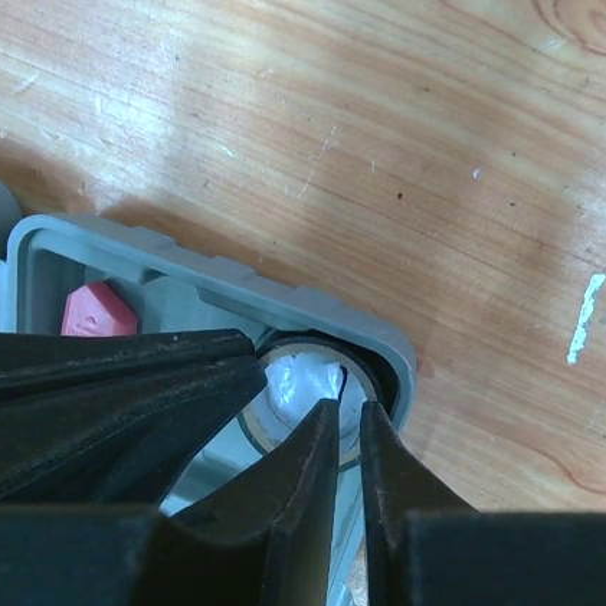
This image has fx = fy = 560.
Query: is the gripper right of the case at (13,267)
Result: yes
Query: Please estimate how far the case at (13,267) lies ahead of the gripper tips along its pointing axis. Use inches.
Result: 1.5
